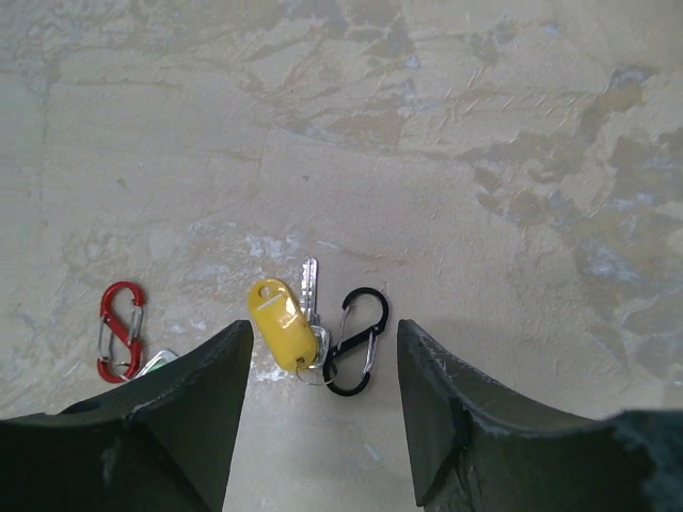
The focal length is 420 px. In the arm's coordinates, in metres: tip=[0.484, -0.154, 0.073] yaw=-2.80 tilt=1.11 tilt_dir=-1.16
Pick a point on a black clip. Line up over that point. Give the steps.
Black clip: pixel (374, 331)
Where the gripper would land: (342, 340)
Gap right in the image ≈ 0.015 m
Gap up in the image ≈ 0.004 m
Image right, in the arm's axes = (cos(yaw), sin(yaw)) = (cos(-2.80), sin(-2.80)) = (-0.942, -0.335)
Image up, in the arm's axes = (-sin(yaw), cos(yaw)) = (0.335, -0.942)
Move = gap right * image right + gap up * image up = 0.015 * (-0.942, -0.335) + 0.004 * (0.335, -0.942) = (-0.013, -0.009) m
Target = tip + move = (0.484, -0.154) + (-0.013, -0.009) = (0.471, -0.163) m
Distance to move = sqrt((-0.013)^2 + (-0.009)^2) = 0.016 m
Lined up before the move (within 0.02 m)? 0.016 < 0.02, so yes
